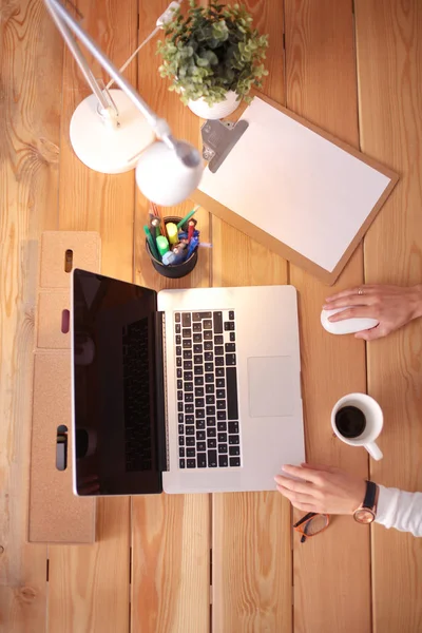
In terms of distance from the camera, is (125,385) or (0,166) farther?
(0,166)

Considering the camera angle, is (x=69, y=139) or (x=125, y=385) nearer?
(x=125, y=385)

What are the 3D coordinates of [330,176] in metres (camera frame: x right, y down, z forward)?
(0.25, -0.29, 1.10)

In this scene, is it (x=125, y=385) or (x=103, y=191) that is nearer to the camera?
(x=125, y=385)

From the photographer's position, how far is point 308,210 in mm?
1096

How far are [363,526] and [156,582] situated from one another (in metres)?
0.42

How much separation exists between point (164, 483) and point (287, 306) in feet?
1.41

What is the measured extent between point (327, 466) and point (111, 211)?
686 millimetres

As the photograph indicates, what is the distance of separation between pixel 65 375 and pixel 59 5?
650 mm

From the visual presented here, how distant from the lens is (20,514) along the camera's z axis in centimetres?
108

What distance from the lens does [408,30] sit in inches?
45.1

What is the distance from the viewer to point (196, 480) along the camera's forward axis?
1.04 metres

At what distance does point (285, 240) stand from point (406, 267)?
0.86ft

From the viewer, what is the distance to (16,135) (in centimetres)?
115

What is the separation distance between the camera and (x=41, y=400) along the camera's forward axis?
3.46ft

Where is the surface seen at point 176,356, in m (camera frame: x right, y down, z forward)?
(-0.07, 0.08, 1.06)

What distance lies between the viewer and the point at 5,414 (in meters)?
1.10

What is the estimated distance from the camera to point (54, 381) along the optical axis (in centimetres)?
106

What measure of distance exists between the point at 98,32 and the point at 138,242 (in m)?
0.47

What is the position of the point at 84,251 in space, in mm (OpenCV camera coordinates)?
(-260, -134, 1092)

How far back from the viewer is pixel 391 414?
3.51ft
